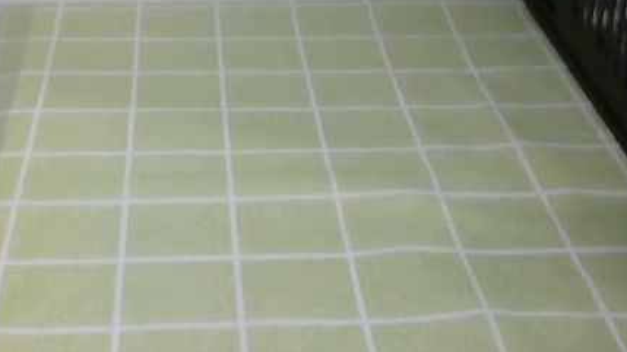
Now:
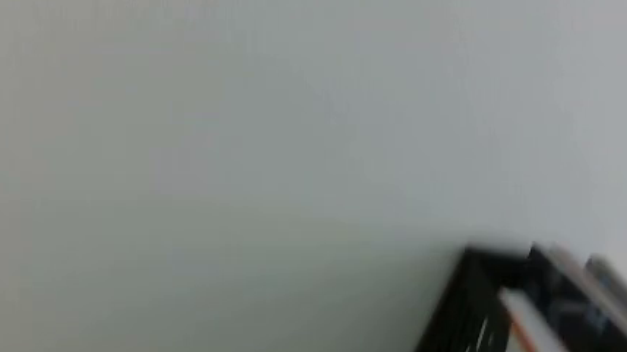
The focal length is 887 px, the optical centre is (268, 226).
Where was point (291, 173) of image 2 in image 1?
out of view
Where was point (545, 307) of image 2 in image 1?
out of view
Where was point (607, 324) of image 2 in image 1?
out of view
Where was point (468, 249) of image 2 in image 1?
out of view
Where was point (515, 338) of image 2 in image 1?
out of view
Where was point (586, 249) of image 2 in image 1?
out of view
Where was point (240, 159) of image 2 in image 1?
out of view
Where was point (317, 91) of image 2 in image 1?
out of view
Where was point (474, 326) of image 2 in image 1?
out of view
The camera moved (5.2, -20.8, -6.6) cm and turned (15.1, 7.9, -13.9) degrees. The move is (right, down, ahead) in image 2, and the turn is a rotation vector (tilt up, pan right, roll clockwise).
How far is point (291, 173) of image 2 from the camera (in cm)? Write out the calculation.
In image 1: out of view, so can't triangulate
Depth ≈ 55.5 cm
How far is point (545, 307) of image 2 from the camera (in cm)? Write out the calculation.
In image 1: out of view, so can't triangulate
Depth ≈ 52.2 cm
